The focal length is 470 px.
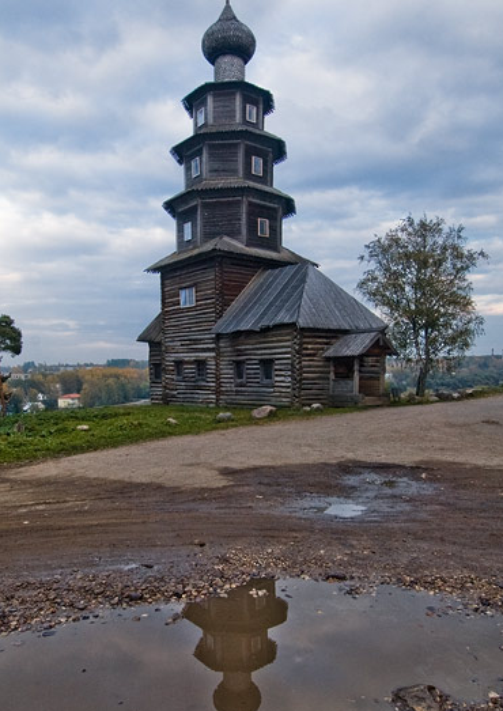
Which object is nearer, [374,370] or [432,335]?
[374,370]

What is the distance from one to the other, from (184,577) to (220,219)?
90.0ft

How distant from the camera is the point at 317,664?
3753 mm

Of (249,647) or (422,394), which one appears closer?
(249,647)

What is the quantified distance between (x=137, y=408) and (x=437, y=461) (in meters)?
19.7

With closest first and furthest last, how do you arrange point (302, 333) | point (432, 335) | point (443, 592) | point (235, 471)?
point (443, 592), point (235, 471), point (302, 333), point (432, 335)

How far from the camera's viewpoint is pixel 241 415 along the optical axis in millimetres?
22291

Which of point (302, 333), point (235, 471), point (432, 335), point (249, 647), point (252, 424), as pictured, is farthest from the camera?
point (432, 335)

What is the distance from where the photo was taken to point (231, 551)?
19.9 feet

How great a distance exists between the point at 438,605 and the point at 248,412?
18.9 m

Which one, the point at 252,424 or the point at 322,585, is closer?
the point at 322,585

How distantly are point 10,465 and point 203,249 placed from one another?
19169 millimetres

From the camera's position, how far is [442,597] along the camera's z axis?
486cm

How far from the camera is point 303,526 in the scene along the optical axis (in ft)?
23.0

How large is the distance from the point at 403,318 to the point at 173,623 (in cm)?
3386

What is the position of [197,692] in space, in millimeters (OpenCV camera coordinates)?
(-409, 2574, 3422)

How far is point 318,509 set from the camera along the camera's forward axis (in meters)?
7.92

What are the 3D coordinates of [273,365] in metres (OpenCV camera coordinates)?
(1.19, 0.57, 25.58)

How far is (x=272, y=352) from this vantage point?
2562cm

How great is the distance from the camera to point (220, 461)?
12.0 meters

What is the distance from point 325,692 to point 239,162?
3131 centimetres

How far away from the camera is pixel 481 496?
28.0 feet

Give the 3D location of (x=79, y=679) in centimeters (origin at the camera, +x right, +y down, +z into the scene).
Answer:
(-137, 258, 355)
